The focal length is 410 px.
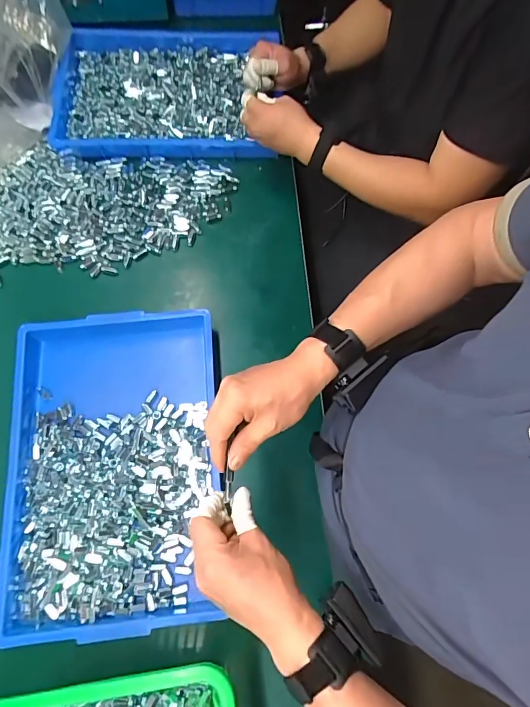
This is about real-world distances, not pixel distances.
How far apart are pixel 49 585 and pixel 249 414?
0.39 meters

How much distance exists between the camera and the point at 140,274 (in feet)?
2.31

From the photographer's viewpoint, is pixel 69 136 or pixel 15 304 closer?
pixel 15 304

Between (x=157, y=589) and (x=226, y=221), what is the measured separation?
1.927ft

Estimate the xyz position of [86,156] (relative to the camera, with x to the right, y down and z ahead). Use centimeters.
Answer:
(-32.6, -36.0, 75.8)

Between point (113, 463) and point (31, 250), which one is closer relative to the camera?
point (113, 463)

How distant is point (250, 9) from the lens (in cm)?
88.7

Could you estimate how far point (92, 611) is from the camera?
52.2 cm

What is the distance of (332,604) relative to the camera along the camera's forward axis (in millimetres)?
380

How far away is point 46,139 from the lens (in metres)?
0.77

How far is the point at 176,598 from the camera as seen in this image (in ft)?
1.79

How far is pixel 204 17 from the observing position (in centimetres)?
85.8

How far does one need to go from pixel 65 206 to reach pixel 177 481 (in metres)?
0.52

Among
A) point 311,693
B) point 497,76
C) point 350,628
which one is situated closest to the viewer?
point 311,693

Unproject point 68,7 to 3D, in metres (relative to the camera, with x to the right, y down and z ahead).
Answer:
(-0.377, -0.665, 0.794)

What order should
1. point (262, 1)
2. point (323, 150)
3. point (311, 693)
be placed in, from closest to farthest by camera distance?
point (311, 693) < point (323, 150) < point (262, 1)

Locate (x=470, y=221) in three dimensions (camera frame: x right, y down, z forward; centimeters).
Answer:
(20.0, -12.8, 40.3)

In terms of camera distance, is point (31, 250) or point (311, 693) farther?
point (31, 250)

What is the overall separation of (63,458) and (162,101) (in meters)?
0.66

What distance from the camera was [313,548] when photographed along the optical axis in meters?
0.56

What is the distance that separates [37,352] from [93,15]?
2.300 ft

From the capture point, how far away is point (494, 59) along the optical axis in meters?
0.48

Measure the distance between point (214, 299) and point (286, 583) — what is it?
456 millimetres
